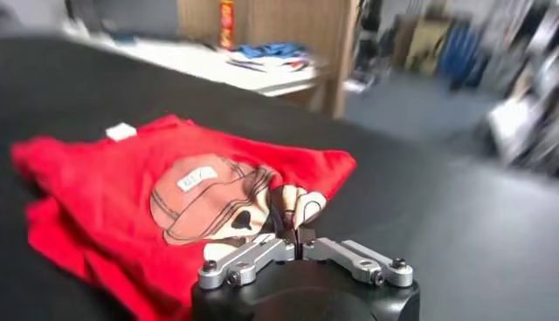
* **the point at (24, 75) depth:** 63.6 cm.
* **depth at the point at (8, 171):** 31.1 cm.
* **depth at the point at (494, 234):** 29.1 cm.
